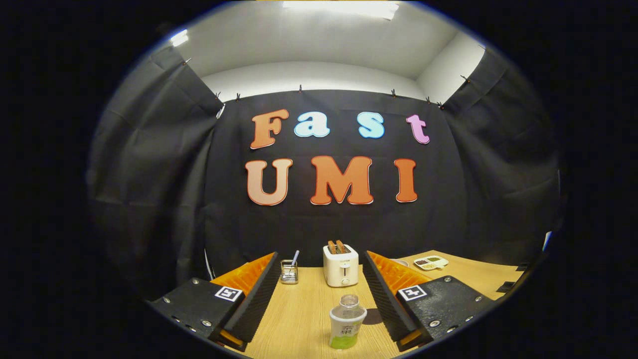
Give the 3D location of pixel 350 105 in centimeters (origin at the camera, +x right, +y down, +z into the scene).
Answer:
(19.1, -65.2, 102.2)

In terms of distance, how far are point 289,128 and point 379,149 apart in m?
0.565

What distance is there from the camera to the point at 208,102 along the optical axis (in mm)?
833

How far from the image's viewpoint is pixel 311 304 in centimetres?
36.7

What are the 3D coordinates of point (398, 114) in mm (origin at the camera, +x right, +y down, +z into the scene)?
(568, -619, 1028)

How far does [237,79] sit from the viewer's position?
1.822m

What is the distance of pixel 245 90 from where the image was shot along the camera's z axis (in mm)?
1765

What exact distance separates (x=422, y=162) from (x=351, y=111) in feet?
2.041

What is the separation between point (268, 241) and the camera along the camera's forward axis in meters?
0.787

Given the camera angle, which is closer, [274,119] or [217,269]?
[217,269]

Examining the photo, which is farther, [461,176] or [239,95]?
[239,95]

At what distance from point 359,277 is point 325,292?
15.4cm

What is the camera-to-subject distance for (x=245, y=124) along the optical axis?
3.145 feet

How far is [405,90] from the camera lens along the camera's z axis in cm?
210.7

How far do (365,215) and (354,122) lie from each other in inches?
25.78

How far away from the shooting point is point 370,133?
3.078 ft

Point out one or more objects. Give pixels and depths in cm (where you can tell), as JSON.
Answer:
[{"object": "white divided dish", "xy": [431, 262], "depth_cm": 54.6}, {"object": "small shiny metal holder", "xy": [289, 272], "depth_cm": 50.9}, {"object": "cream-white two-slot toaster", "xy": [340, 266], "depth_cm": 48.3}, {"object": "small clear plastic bottle", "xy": [347, 321]}]
